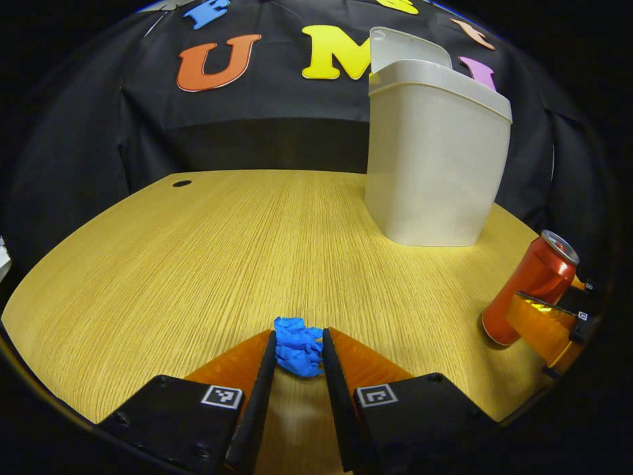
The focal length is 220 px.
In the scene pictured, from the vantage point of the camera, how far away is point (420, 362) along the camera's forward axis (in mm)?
129

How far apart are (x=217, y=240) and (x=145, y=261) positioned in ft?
0.34

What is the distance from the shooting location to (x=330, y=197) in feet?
1.35

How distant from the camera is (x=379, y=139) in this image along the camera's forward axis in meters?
0.28

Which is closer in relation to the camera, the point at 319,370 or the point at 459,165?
the point at 319,370

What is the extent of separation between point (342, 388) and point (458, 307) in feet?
0.57

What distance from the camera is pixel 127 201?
0.38 m

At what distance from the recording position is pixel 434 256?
25.8 centimetres

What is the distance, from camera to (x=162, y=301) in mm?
160

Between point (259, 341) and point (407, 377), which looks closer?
point (407, 377)

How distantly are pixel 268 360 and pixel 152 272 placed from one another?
190 millimetres

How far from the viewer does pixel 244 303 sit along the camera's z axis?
0.17 m

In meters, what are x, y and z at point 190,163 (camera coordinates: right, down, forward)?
(-0.399, -0.275, 0.579)

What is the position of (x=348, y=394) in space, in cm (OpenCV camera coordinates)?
(1.4, 7.0, 6.4)

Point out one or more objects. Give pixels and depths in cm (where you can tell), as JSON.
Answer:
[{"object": "bin", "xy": [436, 151], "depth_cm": 20.5}, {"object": "can", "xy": [529, 287]}, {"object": "blue paper", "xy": [298, 347], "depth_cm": 11.9}]

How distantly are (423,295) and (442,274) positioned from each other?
2.10 inches

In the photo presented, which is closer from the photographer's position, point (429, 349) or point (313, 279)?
point (429, 349)

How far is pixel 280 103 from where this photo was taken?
1.631 ft
